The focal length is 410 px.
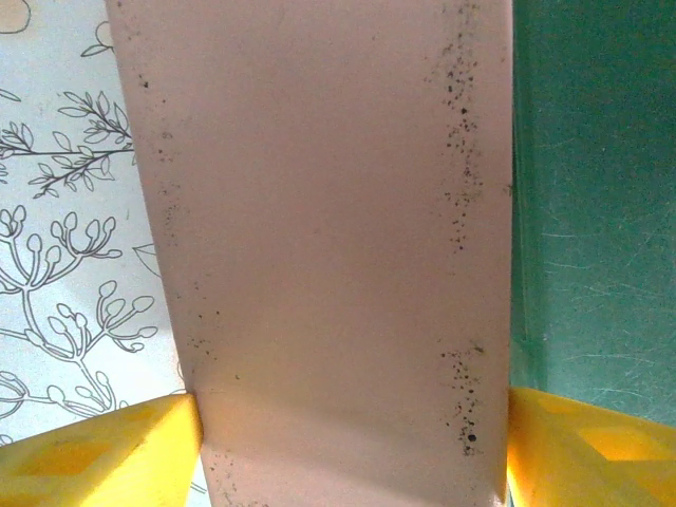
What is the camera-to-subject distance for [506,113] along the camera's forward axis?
68 mm

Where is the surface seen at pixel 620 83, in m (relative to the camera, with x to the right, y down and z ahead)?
(0.060, -0.036, 0.087)

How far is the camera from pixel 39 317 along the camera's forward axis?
0.360ft

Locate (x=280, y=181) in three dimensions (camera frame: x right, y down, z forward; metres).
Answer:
(-0.011, -0.013, 0.076)

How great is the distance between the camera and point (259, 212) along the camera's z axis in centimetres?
7.8

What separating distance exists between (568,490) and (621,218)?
0.202ft

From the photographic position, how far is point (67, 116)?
0.10 meters

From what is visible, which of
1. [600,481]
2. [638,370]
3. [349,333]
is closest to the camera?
[600,481]

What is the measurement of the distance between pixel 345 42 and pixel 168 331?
8.8 cm

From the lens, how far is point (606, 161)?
90mm

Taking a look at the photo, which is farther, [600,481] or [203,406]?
[203,406]

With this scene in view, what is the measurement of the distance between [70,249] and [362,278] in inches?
3.15

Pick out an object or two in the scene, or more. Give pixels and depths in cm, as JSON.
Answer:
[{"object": "pink box", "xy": [318, 211], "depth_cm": 7.6}]

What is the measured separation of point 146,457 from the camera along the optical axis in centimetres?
7.0

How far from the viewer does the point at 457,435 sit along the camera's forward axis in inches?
3.27

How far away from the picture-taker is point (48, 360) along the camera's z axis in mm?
113

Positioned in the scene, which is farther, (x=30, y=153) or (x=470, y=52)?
(x=30, y=153)

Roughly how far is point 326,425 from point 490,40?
0.259ft
